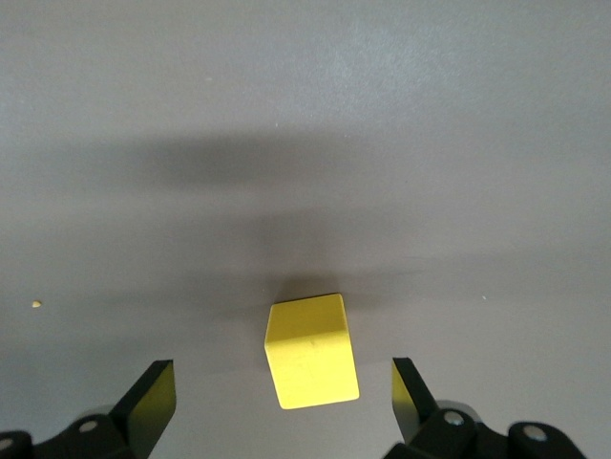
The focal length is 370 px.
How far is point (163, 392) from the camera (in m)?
0.139
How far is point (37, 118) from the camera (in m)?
0.222
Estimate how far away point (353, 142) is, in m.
0.225
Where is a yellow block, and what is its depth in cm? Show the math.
Pixel: (308, 348)
Edges: (300, 300), (318, 405)
Size in the image = sqrt((318 - 300)^2 + (405 - 300)^2) = 107 px
Actual size: about 6.5 cm
Depth = focal length * actual size / size in the image = 370 * 6.5 / 107 = 22.5 cm
